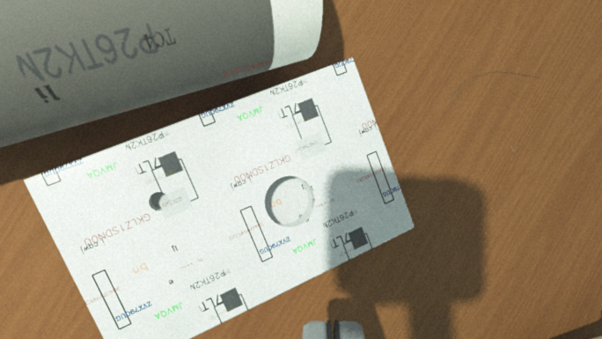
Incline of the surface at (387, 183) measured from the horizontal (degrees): 0
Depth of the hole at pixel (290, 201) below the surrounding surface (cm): 0.9
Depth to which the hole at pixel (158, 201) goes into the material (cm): 0.7
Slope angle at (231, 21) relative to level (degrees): 44
